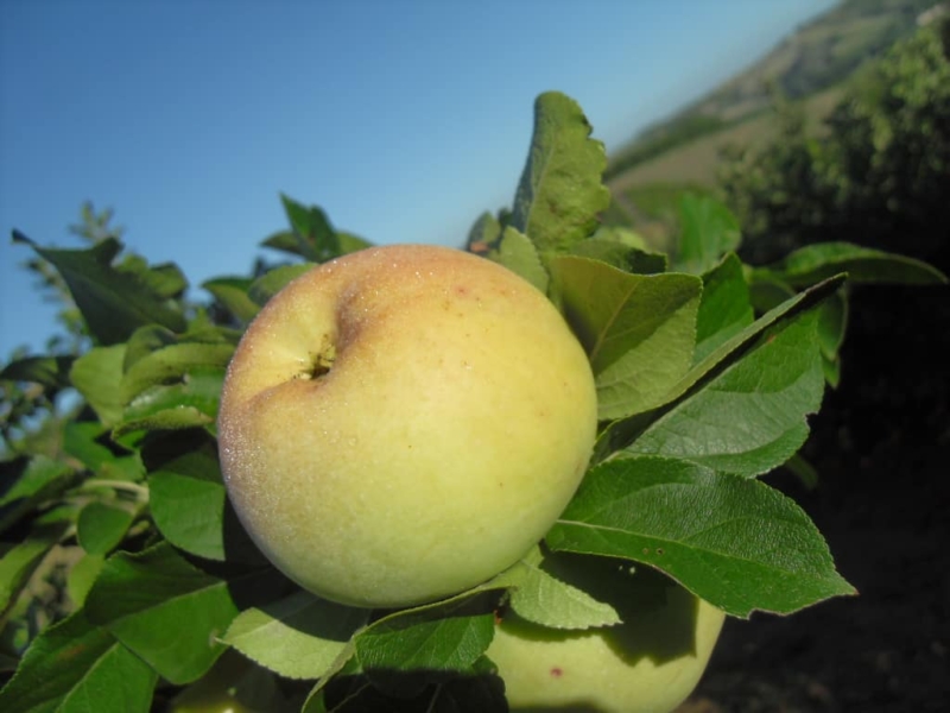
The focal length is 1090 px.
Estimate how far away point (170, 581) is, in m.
0.27
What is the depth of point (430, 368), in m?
0.22
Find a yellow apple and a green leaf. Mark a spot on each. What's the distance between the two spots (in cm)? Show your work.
Yellow apple: at (404, 423), depth ≈ 21.4 cm
Green leaf: at (703, 532), depth ≈ 22.2 cm
Difference in the image plane ≈ 6.5 cm
Depth difference = 22.2 - 21.4 = 0.8 cm
Straight-line distance = √(difference in the image plane² + depth difference²) = √(6.5² + 0.8²) = 6.5 cm
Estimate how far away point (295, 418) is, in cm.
21.9
